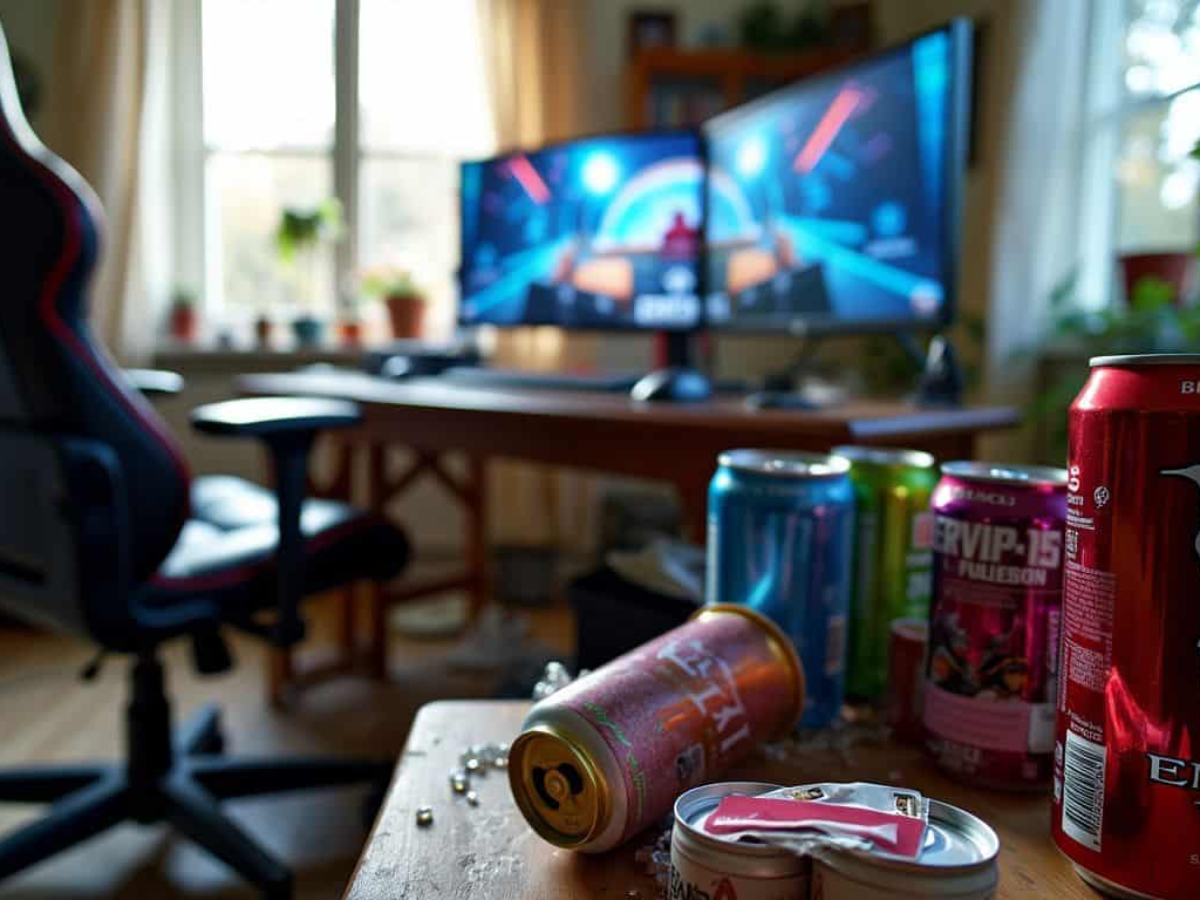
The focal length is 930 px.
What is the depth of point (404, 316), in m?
3.07
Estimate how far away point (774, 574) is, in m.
0.55
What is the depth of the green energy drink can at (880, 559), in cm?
59.2
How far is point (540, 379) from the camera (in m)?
1.60
